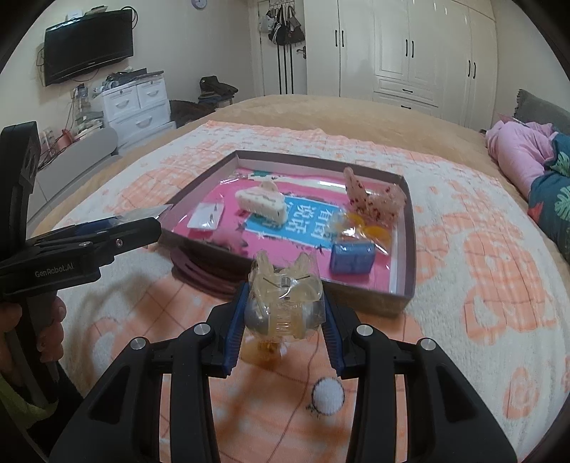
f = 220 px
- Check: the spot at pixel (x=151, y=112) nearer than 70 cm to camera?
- No
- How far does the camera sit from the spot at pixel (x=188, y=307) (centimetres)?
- It's about 18.9 cm away.
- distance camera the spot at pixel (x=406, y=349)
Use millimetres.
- That's 64 mm.
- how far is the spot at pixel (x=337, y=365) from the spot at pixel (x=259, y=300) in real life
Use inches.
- Somewhere around 1.9 in.
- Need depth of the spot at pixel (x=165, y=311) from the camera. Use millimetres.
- That's 183 mm.
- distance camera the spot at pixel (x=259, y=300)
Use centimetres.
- Looks like 9.7 cm.
